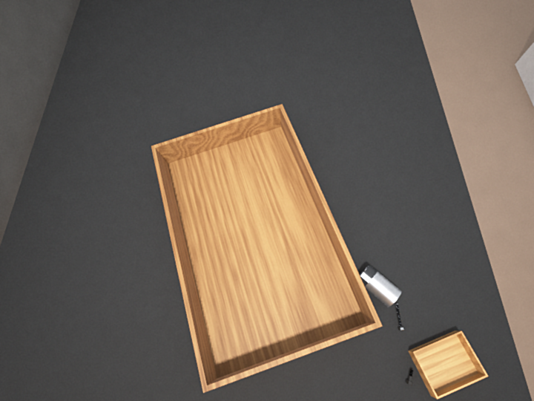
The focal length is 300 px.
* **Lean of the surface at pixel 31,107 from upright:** 0°
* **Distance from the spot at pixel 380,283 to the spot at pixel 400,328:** 7.5 cm
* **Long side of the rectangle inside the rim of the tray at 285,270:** 39.5 cm
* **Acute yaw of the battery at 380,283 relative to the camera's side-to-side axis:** 44°
